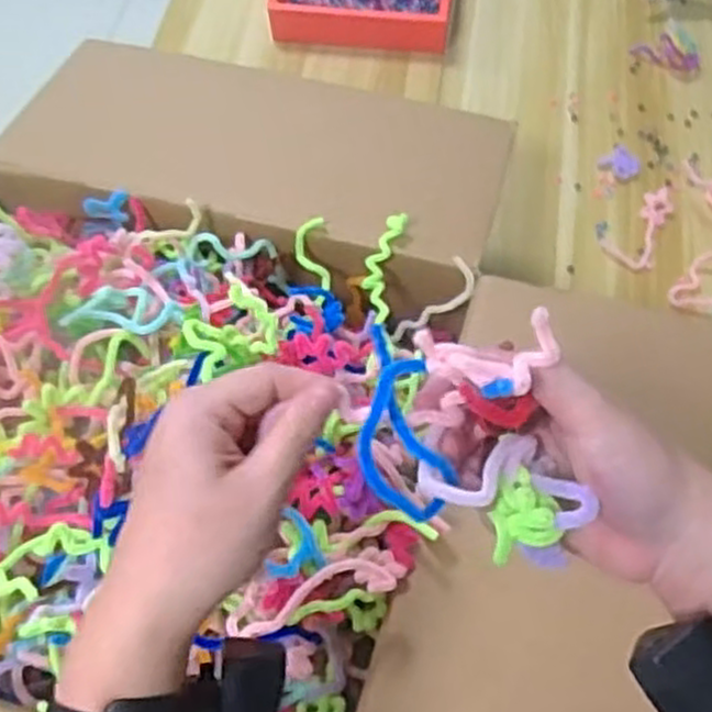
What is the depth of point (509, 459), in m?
0.331
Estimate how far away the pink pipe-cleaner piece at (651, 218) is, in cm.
99.4
